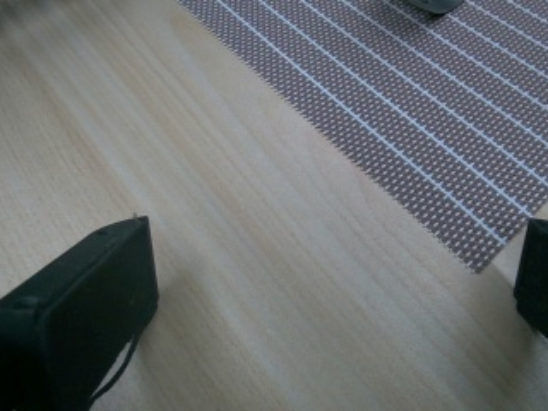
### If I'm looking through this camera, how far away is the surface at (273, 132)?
about 12.0cm

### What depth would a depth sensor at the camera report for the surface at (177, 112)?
about 12.7cm

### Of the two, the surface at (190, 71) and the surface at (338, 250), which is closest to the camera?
the surface at (338, 250)

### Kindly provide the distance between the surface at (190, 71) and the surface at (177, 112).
about 1.9cm

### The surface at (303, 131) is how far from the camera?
about 12.0cm

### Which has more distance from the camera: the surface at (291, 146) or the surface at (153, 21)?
the surface at (153, 21)

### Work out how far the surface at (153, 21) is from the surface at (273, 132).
about 7.2cm

